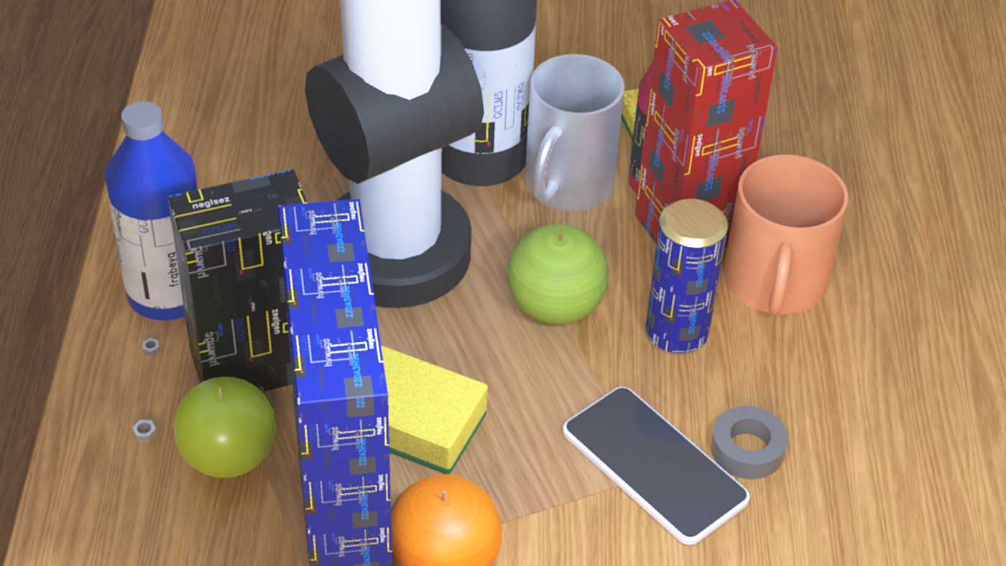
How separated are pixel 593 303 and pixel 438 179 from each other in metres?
0.162

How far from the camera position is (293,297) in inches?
44.41

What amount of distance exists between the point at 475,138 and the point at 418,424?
30.8 centimetres

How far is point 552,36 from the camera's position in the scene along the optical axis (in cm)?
175.5

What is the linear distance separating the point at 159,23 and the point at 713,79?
2.027 feet

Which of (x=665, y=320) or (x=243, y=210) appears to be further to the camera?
(x=665, y=320)

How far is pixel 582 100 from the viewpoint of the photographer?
5.225ft

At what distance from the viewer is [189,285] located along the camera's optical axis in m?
1.327

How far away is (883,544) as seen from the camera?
1349 mm

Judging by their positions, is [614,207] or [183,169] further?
[614,207]

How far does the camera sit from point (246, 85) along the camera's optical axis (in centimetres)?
168.9

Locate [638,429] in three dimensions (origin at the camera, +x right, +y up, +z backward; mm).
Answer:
(107, -115, -1406)

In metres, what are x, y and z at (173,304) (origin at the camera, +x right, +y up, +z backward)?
(-0.270, -0.017, -1.468)

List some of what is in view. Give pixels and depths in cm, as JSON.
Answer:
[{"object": "box", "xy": [703, 109], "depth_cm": 142.0}, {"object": "phone", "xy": [656, 465], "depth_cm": 138.2}]

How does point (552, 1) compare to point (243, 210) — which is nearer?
point (243, 210)

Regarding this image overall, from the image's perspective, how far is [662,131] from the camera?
148.0cm

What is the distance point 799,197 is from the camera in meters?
1.525

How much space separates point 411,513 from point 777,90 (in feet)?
2.139
